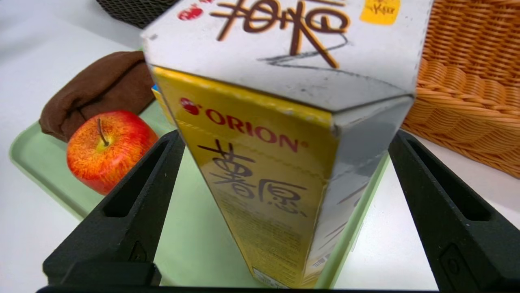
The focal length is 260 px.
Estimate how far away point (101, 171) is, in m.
0.216
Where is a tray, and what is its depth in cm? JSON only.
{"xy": [199, 261], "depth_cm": 23.0}
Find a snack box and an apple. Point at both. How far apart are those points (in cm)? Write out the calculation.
Snack box: at (286, 73), depth ≈ 4.6 cm
Apple: at (114, 138), depth ≈ 23.0 cm
Offset across the image ≈ 13.4 cm
Depth offset = 23.0 - 4.6 = 18.4 cm
Distance = √(offset across the image² + depth offset²) = √(13.4² + 18.4²) = 22.8 cm
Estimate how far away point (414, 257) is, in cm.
22.4
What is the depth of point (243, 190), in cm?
7.7
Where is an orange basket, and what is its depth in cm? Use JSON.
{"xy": [464, 112], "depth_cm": 21.0}
